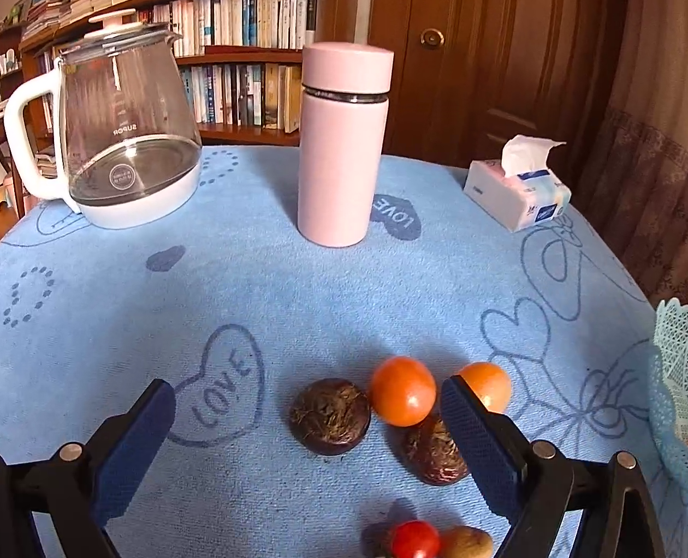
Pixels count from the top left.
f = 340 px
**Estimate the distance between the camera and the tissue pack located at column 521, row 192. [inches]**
~12.6 inches

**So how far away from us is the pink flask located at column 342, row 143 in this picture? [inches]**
~8.6 inches

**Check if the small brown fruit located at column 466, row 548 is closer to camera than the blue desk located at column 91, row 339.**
Yes

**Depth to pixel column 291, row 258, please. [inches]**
~10.3 inches

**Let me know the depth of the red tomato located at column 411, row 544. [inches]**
~4.4 inches

